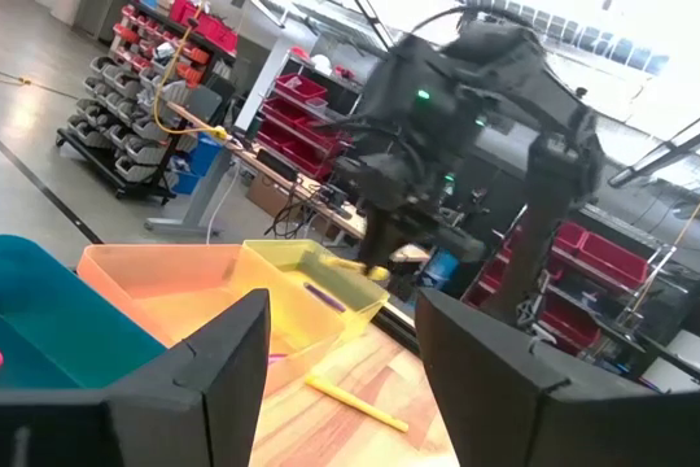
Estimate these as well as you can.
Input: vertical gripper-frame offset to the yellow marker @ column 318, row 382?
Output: Down by 26.8 cm
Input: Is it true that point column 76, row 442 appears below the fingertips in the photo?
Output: Yes
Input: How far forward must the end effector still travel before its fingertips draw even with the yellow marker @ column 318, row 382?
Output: Around 30.3 cm
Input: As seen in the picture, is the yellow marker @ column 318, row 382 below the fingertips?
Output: Yes
